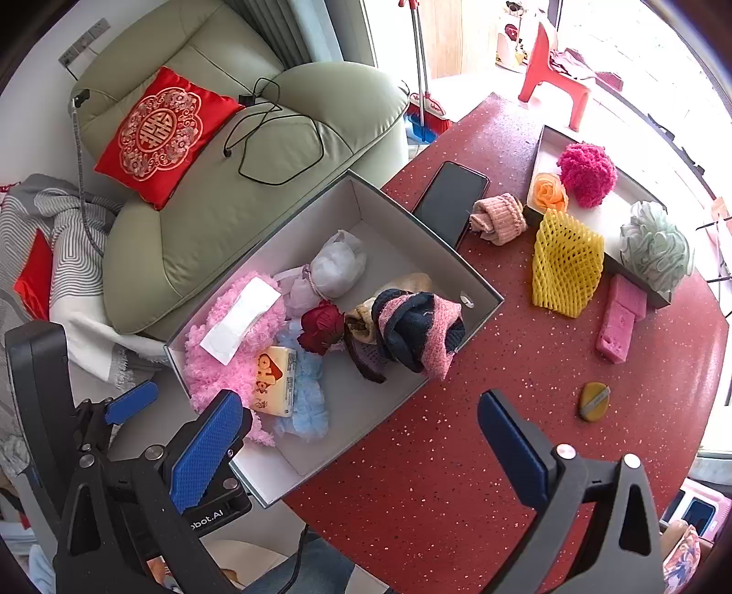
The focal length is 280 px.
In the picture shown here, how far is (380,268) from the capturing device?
335mm

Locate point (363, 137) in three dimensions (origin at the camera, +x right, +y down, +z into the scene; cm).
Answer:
(1.2, -39.4, 54.7)

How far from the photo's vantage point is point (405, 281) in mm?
248

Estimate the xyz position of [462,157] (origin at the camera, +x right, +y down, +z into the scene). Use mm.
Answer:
(157, -234, 360)

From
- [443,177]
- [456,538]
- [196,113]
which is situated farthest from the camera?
[196,113]

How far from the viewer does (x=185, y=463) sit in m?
0.065

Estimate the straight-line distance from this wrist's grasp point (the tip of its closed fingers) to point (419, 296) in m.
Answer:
0.091

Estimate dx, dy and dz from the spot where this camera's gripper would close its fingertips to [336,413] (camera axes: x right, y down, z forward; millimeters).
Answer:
(-27, 77, 172)

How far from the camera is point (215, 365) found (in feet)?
0.753

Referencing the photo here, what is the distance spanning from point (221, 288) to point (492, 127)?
1.588 ft

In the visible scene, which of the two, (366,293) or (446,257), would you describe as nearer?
(446,257)

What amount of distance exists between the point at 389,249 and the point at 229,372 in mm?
230

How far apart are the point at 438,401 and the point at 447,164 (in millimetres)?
319

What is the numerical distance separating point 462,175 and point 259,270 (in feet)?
0.974

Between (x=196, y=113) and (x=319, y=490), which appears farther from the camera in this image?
(x=196, y=113)

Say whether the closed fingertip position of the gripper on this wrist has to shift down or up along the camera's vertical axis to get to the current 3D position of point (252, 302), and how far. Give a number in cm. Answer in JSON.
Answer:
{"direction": "up", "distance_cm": 4.5}

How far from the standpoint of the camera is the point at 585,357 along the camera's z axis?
0.262 meters

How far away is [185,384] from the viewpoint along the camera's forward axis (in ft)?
0.800

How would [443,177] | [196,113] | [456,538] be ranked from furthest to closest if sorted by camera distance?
1. [196,113]
2. [443,177]
3. [456,538]

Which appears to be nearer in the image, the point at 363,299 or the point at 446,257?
the point at 446,257

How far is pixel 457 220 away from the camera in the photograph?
328 millimetres

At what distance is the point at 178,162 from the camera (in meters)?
0.611

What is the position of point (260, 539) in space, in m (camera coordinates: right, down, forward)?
(-0.378, 0.878, 0.767)

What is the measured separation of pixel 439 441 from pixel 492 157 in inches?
15.98

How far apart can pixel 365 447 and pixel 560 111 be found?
1.881m

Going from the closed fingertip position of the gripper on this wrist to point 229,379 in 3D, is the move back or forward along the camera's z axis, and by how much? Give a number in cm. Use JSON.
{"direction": "forward", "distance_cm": 10.7}

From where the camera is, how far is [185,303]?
0.600m
